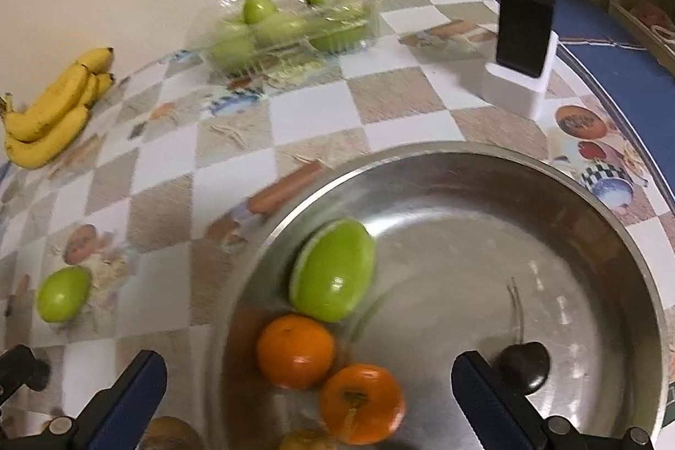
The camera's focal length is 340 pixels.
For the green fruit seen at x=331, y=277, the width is 3.7 centimeters.
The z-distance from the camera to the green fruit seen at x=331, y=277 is 15.4 centimeters.
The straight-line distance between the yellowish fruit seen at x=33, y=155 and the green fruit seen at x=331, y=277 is 45.4 centimeters.
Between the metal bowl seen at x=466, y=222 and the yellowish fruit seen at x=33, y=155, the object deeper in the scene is the yellowish fruit.
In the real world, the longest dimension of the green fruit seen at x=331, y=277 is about 5.2 centimeters.
